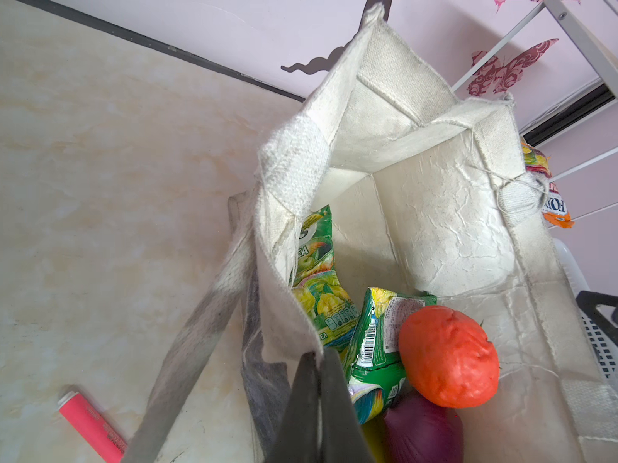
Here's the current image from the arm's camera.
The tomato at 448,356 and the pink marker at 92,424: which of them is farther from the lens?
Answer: pink marker
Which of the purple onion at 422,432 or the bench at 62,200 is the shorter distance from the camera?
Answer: purple onion
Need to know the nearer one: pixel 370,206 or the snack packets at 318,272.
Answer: snack packets at 318,272
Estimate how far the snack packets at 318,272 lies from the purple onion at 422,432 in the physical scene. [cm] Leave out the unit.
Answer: 14.8
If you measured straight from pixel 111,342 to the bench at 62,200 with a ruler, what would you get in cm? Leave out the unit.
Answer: 15.9
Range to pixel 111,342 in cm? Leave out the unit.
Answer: 27.3
